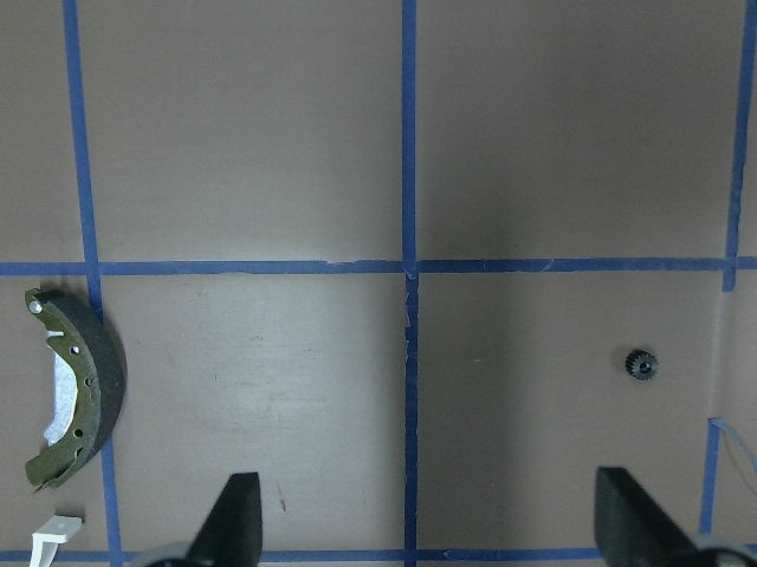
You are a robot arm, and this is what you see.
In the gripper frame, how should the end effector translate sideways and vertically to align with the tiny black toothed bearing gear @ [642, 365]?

Shift 18.8 cm to the right and 3.4 cm down.

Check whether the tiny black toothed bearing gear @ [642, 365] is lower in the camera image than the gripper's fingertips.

No.

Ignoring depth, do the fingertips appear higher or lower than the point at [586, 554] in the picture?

In the picture, the fingertips appear higher than the point at [586, 554].

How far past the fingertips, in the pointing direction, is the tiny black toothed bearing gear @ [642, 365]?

26.4 cm forward.

